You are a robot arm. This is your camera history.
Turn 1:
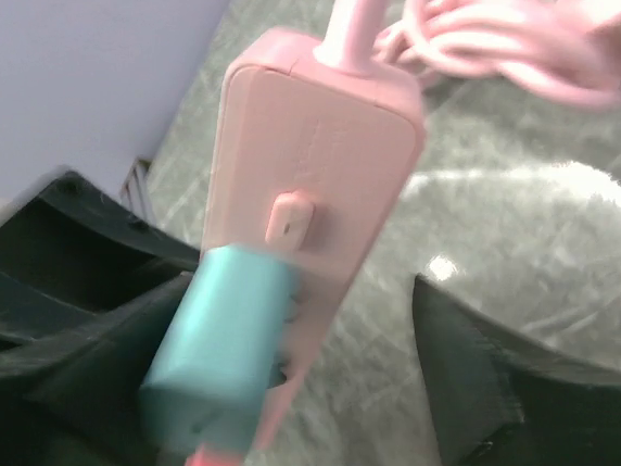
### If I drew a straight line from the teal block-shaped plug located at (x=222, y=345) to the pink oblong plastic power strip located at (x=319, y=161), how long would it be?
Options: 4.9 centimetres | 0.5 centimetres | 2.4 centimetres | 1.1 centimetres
4.9 centimetres

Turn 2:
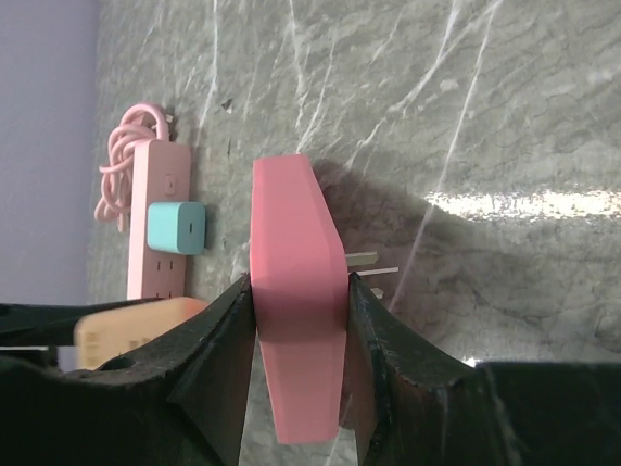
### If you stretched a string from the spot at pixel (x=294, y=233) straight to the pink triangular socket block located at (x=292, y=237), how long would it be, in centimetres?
0.3 centimetres.

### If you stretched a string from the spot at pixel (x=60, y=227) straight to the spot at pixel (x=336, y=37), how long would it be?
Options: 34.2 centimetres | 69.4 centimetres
69.4 centimetres

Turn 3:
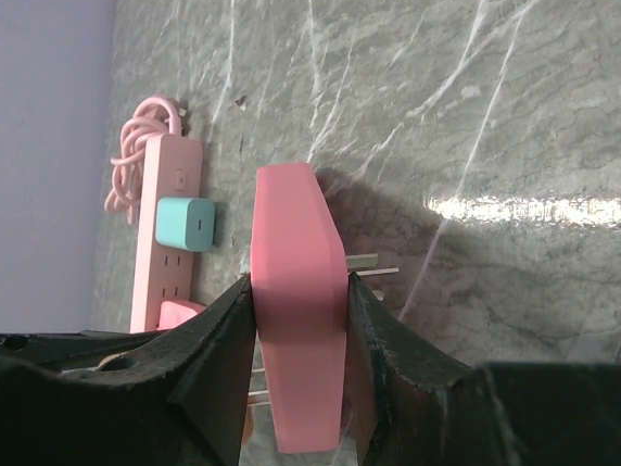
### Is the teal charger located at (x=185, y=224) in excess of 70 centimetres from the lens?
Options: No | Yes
No

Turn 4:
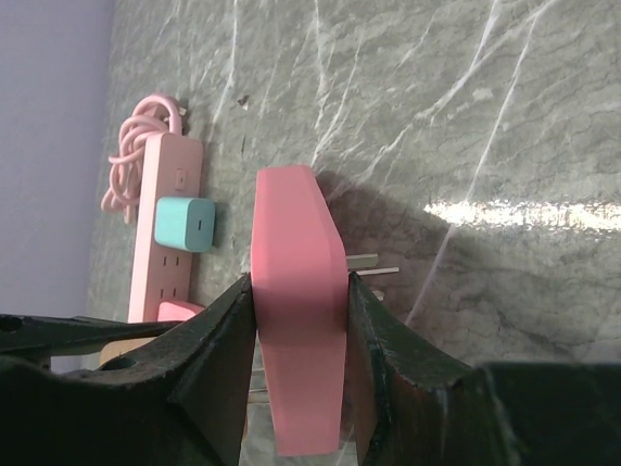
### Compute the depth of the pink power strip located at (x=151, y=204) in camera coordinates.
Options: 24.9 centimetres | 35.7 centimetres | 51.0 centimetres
35.7 centimetres

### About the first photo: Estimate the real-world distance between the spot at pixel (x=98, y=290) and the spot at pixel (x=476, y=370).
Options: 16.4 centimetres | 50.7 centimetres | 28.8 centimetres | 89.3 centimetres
16.4 centimetres

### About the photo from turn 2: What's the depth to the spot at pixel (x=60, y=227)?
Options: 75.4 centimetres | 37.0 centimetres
75.4 centimetres

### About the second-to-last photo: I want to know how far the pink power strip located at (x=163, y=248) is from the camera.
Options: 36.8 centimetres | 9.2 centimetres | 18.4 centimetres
36.8 centimetres

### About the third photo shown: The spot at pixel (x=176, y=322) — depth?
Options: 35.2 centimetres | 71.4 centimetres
35.2 centimetres

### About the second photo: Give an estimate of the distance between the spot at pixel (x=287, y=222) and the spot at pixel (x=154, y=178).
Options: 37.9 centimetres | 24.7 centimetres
24.7 centimetres

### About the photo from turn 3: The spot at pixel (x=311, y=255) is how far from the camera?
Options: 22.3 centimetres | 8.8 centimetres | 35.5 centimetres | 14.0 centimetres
14.0 centimetres

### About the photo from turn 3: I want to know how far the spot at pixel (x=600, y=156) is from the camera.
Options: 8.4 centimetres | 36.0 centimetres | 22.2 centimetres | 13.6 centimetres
13.6 centimetres

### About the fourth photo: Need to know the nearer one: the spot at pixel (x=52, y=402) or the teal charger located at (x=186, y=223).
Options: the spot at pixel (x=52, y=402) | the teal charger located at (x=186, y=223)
the spot at pixel (x=52, y=402)

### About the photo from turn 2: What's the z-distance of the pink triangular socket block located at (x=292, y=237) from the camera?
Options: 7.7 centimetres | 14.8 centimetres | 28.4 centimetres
14.8 centimetres

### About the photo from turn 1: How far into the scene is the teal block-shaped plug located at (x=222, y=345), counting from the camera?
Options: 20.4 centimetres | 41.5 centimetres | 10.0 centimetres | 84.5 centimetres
10.0 centimetres

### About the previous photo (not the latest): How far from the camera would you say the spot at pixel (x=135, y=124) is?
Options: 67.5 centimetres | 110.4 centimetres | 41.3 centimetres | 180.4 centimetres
41.3 centimetres

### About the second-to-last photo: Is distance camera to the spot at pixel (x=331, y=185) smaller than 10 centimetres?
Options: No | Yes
No

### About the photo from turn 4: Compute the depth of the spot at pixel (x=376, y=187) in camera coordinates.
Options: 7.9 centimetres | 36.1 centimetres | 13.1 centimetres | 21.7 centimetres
21.7 centimetres

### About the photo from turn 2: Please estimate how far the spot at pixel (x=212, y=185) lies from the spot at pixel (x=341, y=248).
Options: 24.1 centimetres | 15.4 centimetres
24.1 centimetres

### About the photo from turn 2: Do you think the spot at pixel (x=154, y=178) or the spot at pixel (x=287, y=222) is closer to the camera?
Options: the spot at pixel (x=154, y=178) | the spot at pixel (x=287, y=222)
the spot at pixel (x=287, y=222)

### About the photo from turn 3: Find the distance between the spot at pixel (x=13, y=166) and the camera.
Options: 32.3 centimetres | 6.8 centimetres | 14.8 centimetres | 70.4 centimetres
70.4 centimetres

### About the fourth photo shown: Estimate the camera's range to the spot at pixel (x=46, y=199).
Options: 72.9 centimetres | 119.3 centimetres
72.9 centimetres

